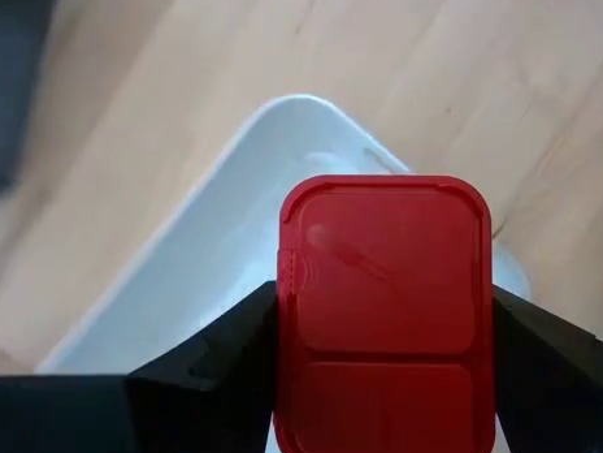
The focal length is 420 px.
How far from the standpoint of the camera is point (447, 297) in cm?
8.8

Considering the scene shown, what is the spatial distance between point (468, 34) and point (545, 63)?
4.8 centimetres

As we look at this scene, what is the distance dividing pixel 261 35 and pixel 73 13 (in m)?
0.124

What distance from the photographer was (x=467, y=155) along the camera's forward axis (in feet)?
0.808

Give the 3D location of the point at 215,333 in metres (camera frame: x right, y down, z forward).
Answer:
(-0.015, 0.019, 0.076)

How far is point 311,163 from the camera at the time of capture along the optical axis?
25.9 centimetres

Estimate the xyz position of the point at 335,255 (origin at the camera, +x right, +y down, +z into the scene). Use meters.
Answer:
(0.008, 0.006, 0.092)

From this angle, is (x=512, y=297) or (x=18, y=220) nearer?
(x=512, y=297)

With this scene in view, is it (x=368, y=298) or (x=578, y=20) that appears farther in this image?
(x=578, y=20)

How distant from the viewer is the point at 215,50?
0.873ft

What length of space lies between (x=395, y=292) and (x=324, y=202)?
0.025 metres

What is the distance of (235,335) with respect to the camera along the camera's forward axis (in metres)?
0.076

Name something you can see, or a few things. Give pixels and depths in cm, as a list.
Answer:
- red spice box (385, 292): 8.9 cm
- white tray (234, 214): 26.6 cm

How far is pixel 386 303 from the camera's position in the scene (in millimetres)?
89

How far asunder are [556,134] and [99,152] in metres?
0.283

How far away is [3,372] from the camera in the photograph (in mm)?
292

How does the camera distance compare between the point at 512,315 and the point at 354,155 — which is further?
the point at 354,155

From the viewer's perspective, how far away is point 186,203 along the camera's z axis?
0.888 ft
